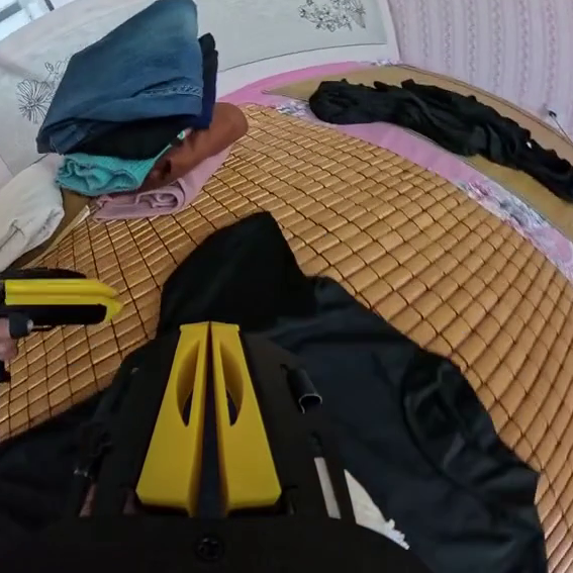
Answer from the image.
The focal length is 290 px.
1. Guess how far pixel (156, 233) is from the lens.
a. 0.200 metres
b. 0.298 metres
c. 0.445 metres
c
2. From this vantage point, how far off is pixel (186, 474)?
a. 0.019 metres
b. 0.032 metres
c. 0.090 metres
d. 0.054 metres
d
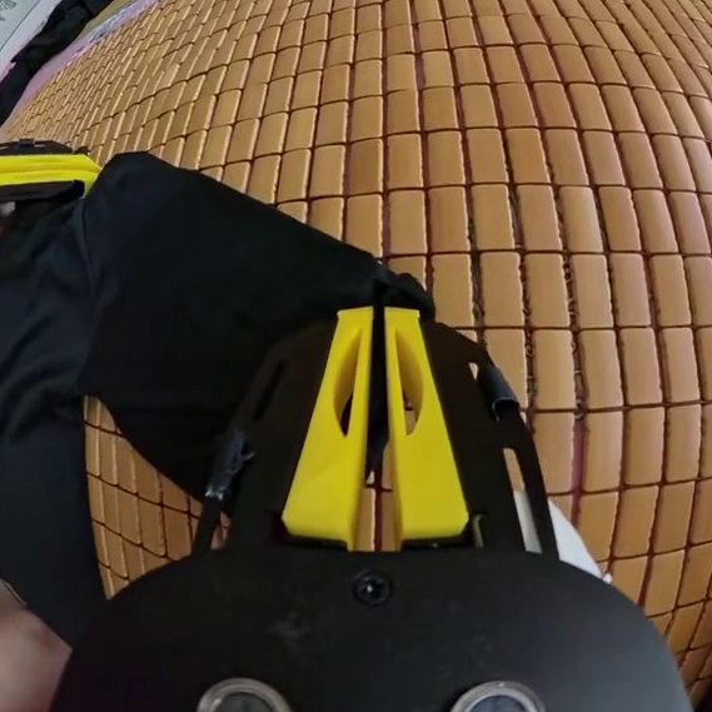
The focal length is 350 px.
3. Guess how far pixel (444, 84) is from the lens.
a. 0.080 metres
b. 0.168 metres
c. 0.038 metres
b
4. From this vantage point, how far off is pixel (549, 164)?
a. 0.069 metres
b. 0.149 metres
b
